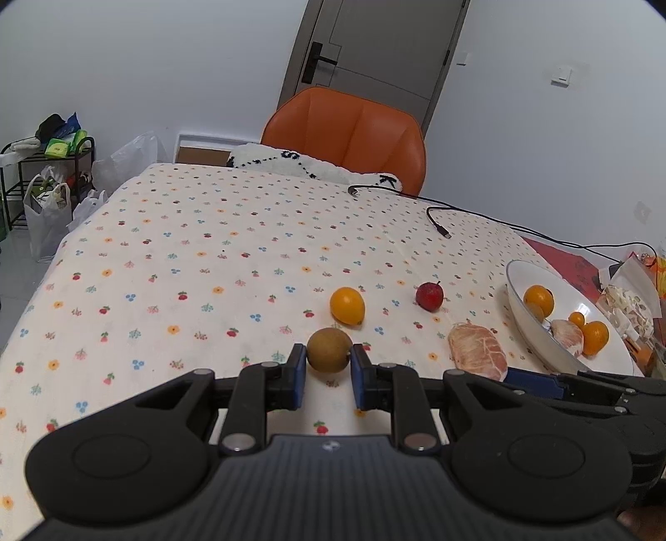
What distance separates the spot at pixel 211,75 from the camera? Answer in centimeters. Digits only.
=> 123.6
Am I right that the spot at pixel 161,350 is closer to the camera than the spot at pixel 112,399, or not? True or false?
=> false
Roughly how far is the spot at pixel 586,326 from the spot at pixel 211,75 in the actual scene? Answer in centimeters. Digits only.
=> 171.0
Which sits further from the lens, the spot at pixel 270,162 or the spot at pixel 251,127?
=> spot at pixel 251,127
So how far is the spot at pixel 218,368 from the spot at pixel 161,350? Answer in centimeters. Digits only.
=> 3.6
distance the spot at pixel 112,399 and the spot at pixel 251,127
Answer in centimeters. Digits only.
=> 163.1
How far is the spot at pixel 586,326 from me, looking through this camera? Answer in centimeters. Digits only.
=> 26.7
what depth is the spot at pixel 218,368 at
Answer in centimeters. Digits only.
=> 16.1
